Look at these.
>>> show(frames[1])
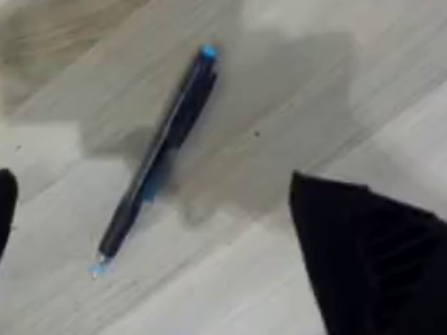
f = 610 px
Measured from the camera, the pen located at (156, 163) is 33.6 centimeters away.
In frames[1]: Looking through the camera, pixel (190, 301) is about 37.0 centimeters away.
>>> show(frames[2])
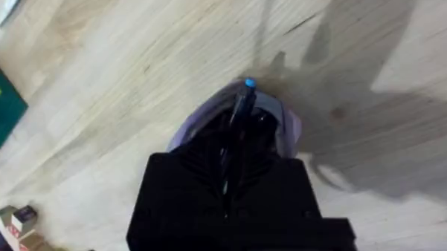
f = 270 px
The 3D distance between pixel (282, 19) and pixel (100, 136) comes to 29.0 centimeters.
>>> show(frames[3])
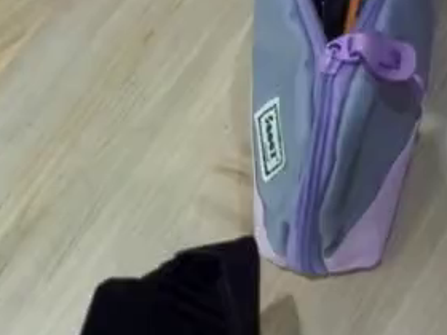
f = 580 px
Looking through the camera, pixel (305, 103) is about 26.4 centimeters away.
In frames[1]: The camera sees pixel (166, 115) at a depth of 33.2 centimeters.
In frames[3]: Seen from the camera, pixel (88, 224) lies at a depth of 36.6 centimeters.
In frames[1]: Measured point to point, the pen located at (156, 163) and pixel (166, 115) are 2.7 centimeters apart.
